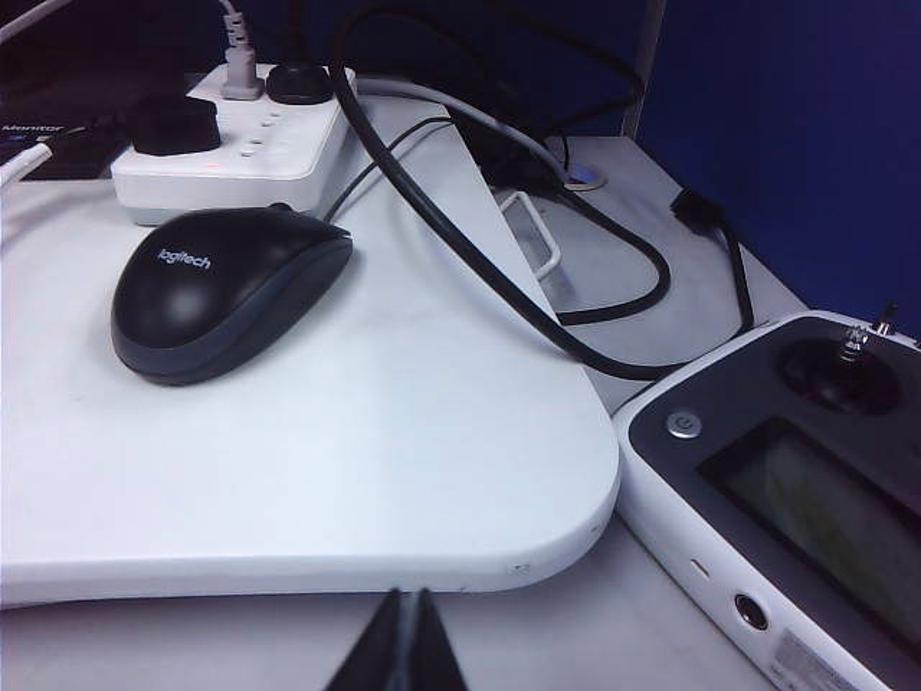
### I need to line up with the power strip located at x=232, y=151. How far sideways? Round it.
11cm to the left

